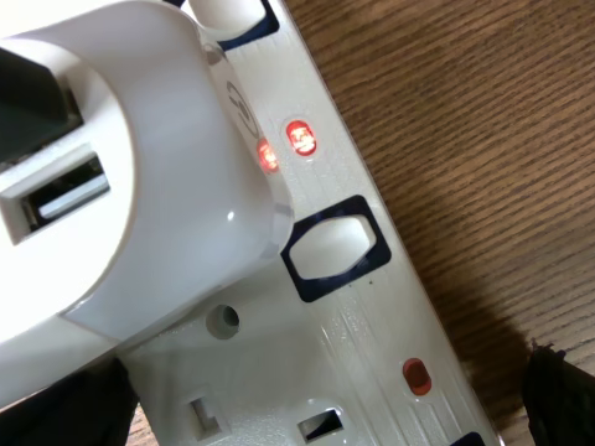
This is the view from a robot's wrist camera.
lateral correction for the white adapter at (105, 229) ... left by 2.7 cm
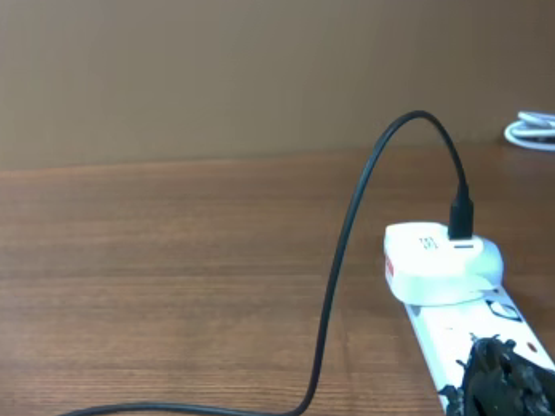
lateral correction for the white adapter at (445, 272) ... right by 14.3 cm
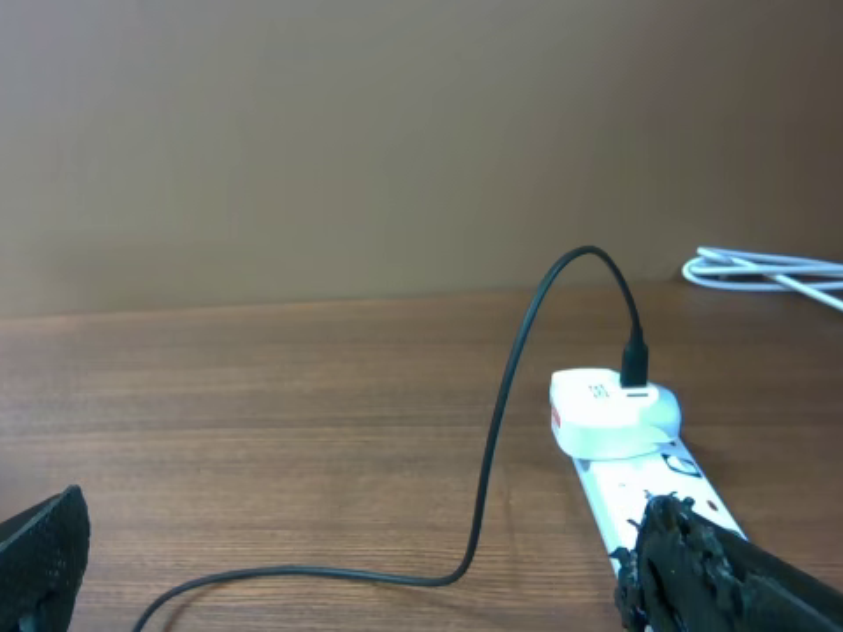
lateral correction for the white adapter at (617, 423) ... right by 14.3 cm
